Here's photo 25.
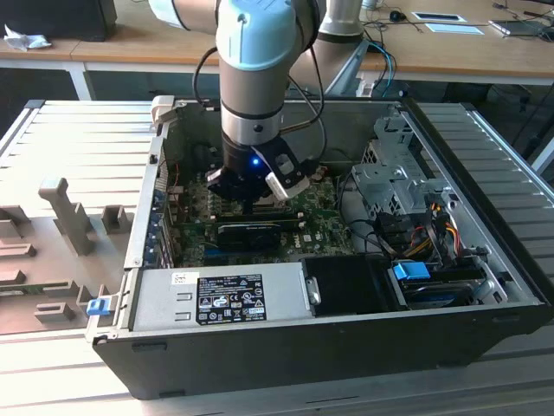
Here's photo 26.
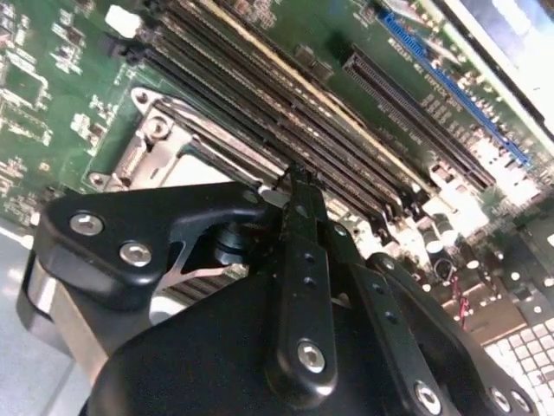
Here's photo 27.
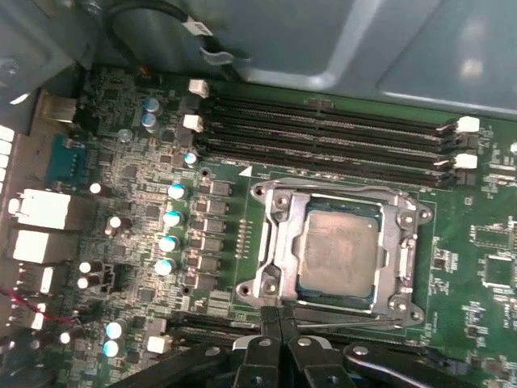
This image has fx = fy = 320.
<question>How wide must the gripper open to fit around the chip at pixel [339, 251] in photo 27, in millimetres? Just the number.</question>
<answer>41</answer>
